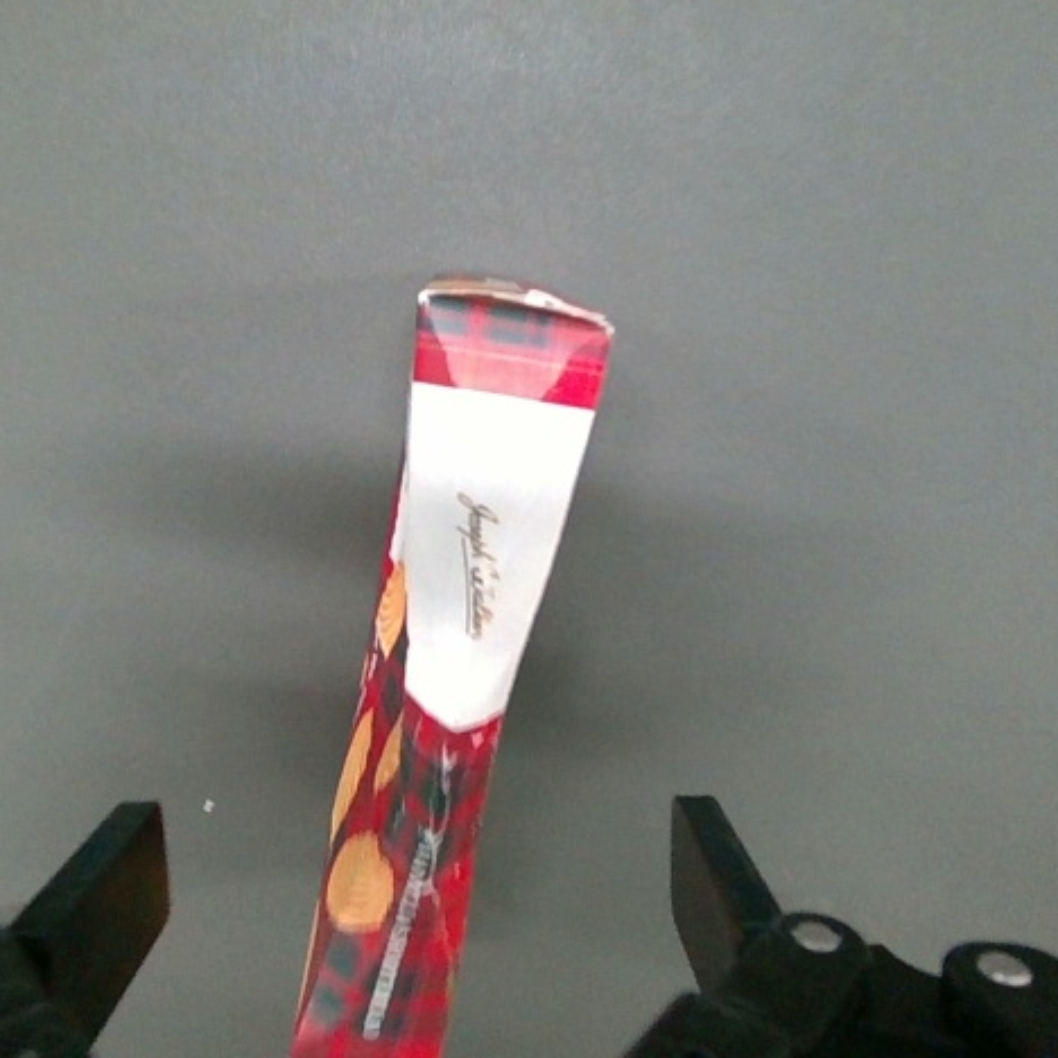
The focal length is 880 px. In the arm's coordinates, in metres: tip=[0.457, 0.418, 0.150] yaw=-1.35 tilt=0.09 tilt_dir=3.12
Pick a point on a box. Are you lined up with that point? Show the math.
Box: at (482, 536)
Where the gripper would land: (426, 710)
Offset right in the picture ≈ 0.013 m
Offset up in the picture ≈ 0.041 m
Picture right, in the arm's axes = (cos(yaw), sin(yaw)) = (cos(-1.35), sin(-1.35)) = (0.219, -0.976)
Picture up, in the arm's axes = (-sin(yaw), cos(yaw)) = (0.976, 0.219)
Move = offset right * picture right + offset up * picture up = 0.013 * (0.219, -0.976) + 0.041 * (0.976, 0.219) = (0.043, -0.004) m
Target = tip + move = (0.457, 0.418) + (0.043, -0.004) = (0.500, 0.414) m
Distance to move = sqrt(0.043^2 + (-0.004)^2) = 0.043 m
Lined up (within 0.02 m)? 0.043 >= 0.02, so no
